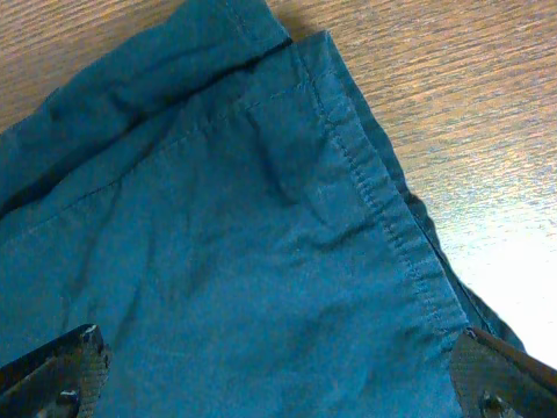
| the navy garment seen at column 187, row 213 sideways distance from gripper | Left by 0.04m. |
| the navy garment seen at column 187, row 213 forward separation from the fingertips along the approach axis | 0.08m. |
